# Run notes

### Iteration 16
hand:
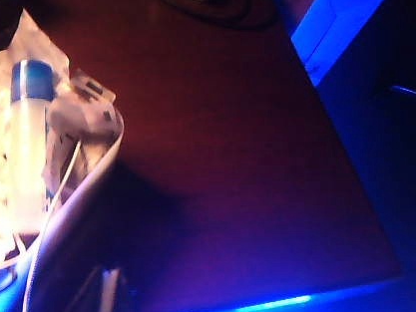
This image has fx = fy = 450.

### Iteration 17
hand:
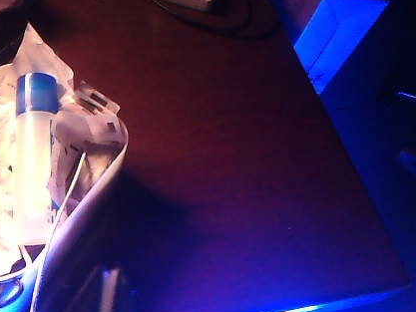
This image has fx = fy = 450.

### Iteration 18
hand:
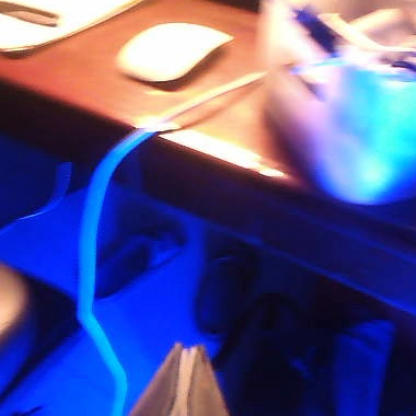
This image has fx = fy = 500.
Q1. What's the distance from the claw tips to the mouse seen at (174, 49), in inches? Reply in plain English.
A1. The separation between the fingertips and the mouse seen at (174, 49) measures 14.4 inches.

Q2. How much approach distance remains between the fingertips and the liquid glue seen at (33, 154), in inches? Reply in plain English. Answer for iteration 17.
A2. The fingertips would draw level with the liquid glue seen at (33, 154) after a forward move of 10.1 inches.

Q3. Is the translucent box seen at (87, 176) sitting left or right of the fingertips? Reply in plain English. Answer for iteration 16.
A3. The translucent box seen at (87, 176) is positioned to the gripper's left.

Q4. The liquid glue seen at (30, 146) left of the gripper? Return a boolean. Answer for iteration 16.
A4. True

